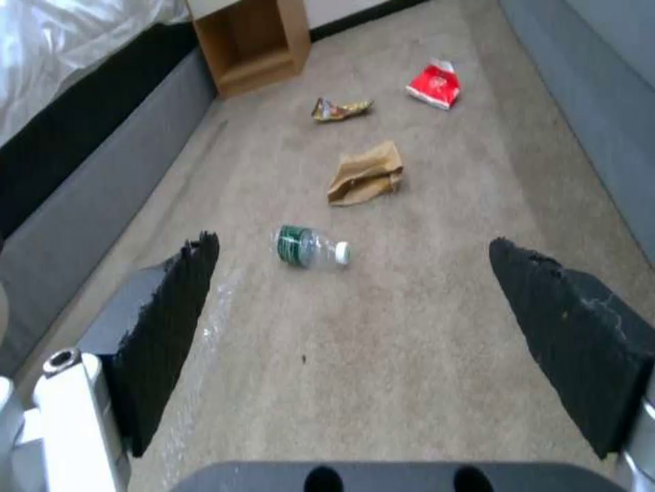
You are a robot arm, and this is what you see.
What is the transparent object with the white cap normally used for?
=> It is normally used for holding drinking water or another beverage.
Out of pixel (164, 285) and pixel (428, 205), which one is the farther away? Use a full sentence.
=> In terms of distance to the camera, between pixel (164, 285) and pixel (428, 205) the larger belongs to pixel (428, 205).
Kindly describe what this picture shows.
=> The picture shows several pieces of litter lying on a beige carpeted floor between grey upholstered furniture, viewed from between the dark jaws of a gripper.
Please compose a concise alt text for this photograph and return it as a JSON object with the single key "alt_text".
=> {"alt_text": "A robotic gripper facing a carpeted floor scattered with a plastic bottle, a crumpled brown paper bag and two discarded wrappers"}
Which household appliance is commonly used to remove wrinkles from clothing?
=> A clothes iron
